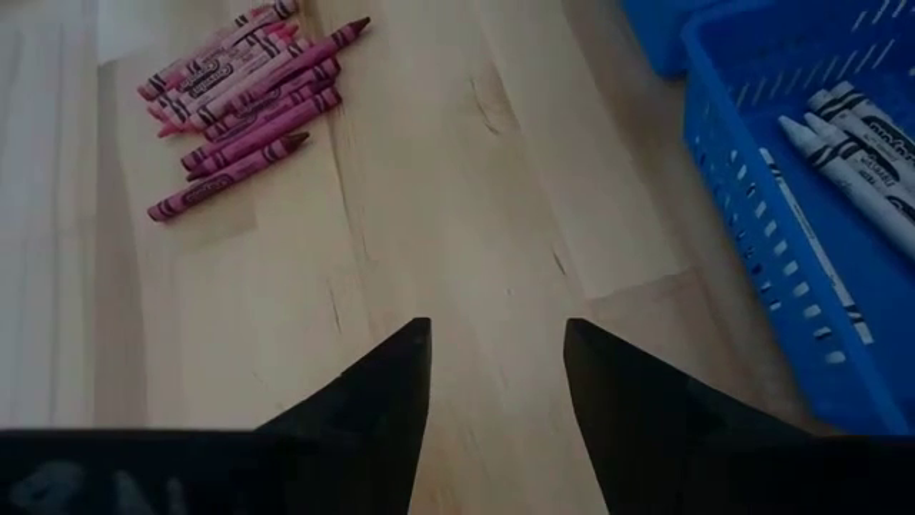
need to line up on the blue basket at (774, 49), how much each way
10.8 cm right, 7.2 cm up.
need to line up on the magenta crayon at (319, 105), how much each way
8.4 cm left, 5.0 cm up.
How far to go forward till I'm level with the magenta crayon at (319, 105)?
15.8 cm.
Would moving the gripper 22 cm in its pointing direction leave it still before the blue basket at (774, 49)? (yes/no)
No.
